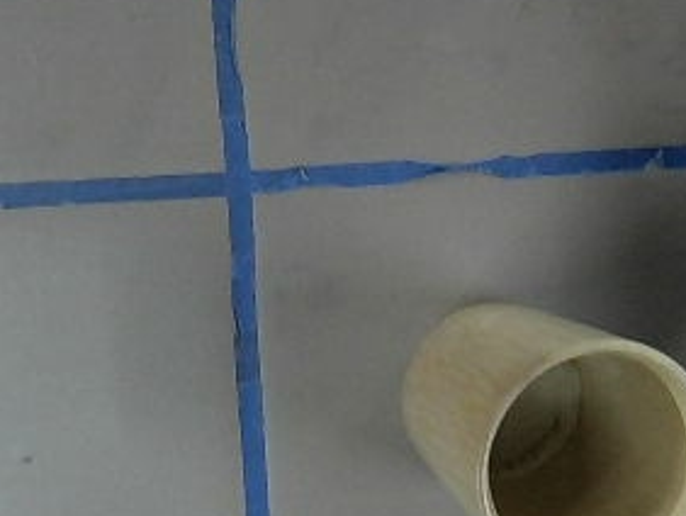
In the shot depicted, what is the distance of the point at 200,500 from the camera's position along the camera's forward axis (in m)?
0.471

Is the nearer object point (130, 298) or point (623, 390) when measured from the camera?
point (623, 390)

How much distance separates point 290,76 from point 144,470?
6.88 inches

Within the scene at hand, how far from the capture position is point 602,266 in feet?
1.594

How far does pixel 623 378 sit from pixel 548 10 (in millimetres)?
160

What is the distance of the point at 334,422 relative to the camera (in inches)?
18.74

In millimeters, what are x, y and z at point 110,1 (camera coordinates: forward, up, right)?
(451, 102, -93)

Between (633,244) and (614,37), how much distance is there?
0.088 meters

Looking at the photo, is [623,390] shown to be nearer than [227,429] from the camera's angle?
Yes

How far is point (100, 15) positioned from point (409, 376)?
193 mm

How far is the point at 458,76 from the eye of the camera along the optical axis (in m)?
0.472

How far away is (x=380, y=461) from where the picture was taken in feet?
1.575

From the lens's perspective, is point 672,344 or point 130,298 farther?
point 672,344

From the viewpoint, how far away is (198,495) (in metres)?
0.471

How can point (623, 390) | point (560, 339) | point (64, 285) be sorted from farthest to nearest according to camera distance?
point (64, 285), point (623, 390), point (560, 339)

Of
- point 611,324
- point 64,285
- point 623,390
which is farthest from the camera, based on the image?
point 611,324

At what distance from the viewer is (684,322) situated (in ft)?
1.616

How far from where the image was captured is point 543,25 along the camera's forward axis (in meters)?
0.475

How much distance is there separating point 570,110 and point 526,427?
13.5cm

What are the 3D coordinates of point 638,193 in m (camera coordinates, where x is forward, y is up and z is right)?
(0.486, 0.027, 0.126)

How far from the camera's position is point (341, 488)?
47.9 cm

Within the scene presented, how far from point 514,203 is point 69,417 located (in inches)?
8.14

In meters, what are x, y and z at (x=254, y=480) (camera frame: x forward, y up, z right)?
(0.473, -0.095, -0.038)
